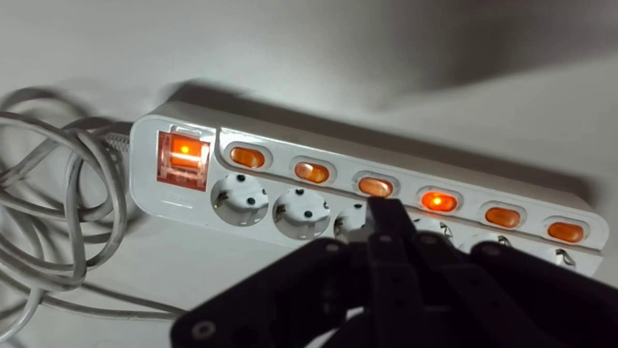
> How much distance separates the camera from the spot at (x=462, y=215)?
246 mm.
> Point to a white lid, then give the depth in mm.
Can't see any white lid.
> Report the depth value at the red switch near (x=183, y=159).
247 mm.
